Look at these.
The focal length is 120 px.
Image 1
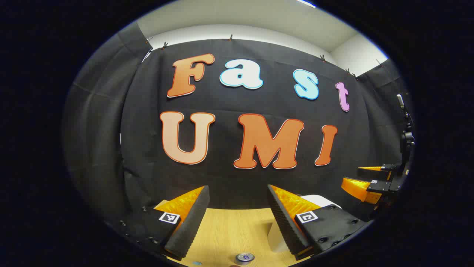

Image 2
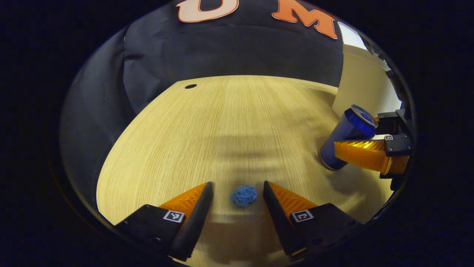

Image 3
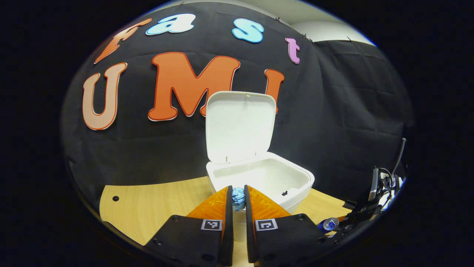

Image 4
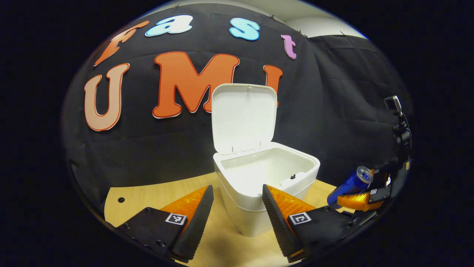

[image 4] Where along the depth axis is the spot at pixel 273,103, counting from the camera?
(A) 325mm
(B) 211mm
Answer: A
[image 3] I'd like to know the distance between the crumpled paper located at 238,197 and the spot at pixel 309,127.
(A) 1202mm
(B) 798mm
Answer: B
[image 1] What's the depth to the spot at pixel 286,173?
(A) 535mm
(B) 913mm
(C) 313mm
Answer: A
